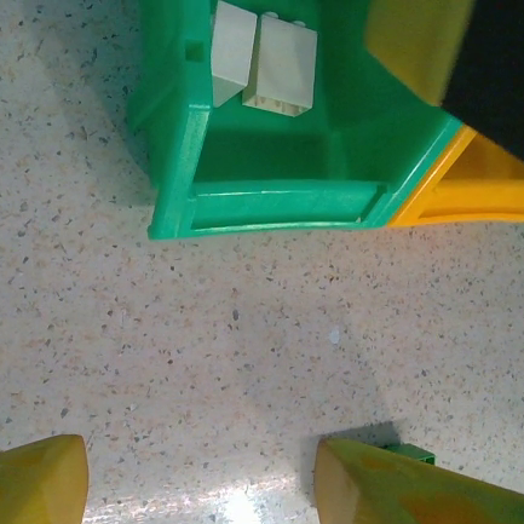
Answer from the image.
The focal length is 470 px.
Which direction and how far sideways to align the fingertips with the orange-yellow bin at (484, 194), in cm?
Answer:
right 14.7 centimeters
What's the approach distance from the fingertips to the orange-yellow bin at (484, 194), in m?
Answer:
approx. 0.174 meters
